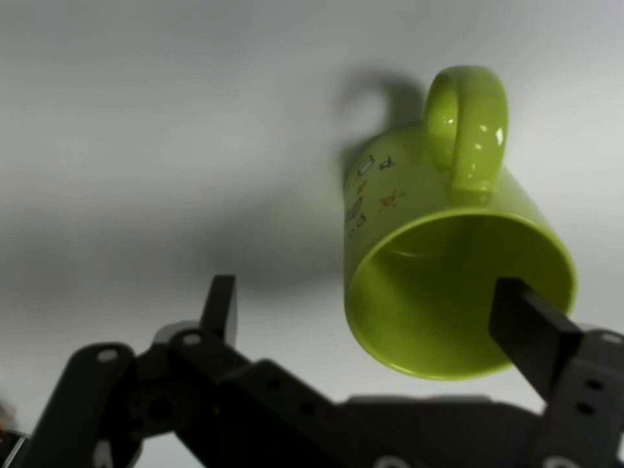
Prompt: Estimate depth: the surface at (503, 90). In cm, please.
Response: 17.9 cm

Prompt: Is it the surface at (286, 374) or the surface at (396, 364) that's farther from the camera?
Response: the surface at (396, 364)

Prompt: what is distance between the surface at (286, 374) and the surface at (503, 90)
In cm, please.
Response: 13.7 cm

Prompt: Which object, the surface at (28, 183) or the surface at (53, 30), has more distance to the camera?
Response: the surface at (28, 183)

